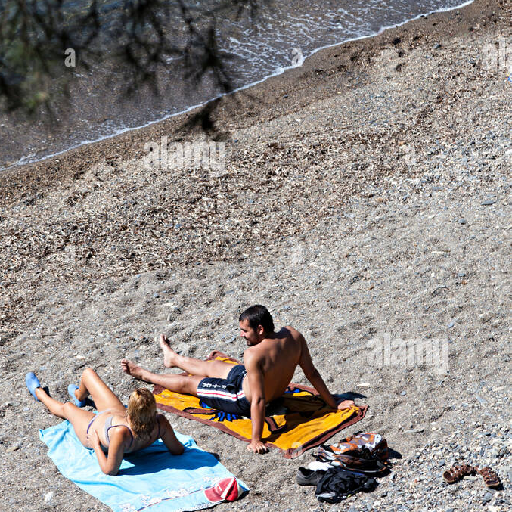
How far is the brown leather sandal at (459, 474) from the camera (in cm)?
926.6
